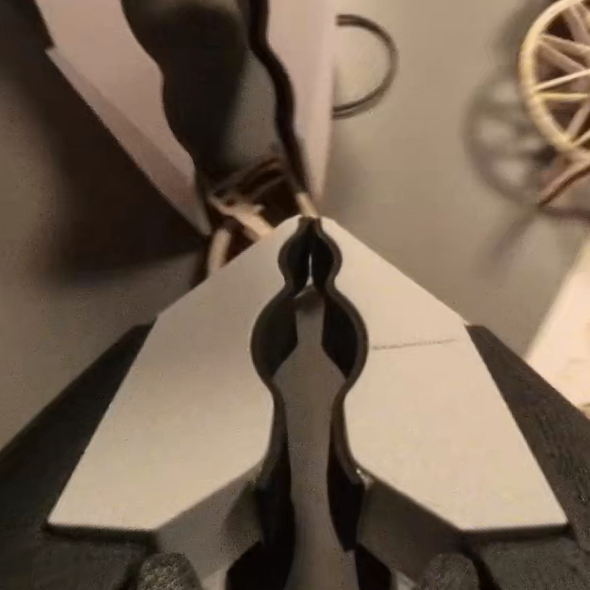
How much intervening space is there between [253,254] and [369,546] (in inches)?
2.45

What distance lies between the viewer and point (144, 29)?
0.20 metres

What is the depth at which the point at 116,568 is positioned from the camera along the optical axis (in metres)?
0.06

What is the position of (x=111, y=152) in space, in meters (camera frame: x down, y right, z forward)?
(-0.047, -0.061, 0.182)

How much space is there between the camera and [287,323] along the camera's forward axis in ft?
0.35

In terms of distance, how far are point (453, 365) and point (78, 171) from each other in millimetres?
143

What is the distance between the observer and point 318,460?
154 mm

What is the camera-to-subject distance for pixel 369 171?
17.8cm

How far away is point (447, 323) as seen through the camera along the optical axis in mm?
96

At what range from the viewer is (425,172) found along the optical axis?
178 mm

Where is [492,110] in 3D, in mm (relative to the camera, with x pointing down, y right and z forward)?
(-63, 68, 183)

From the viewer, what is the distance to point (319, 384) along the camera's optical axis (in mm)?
160

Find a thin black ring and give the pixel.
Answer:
[374, 59]

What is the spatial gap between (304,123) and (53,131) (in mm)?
90

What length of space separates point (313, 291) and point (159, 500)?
0.341 feet
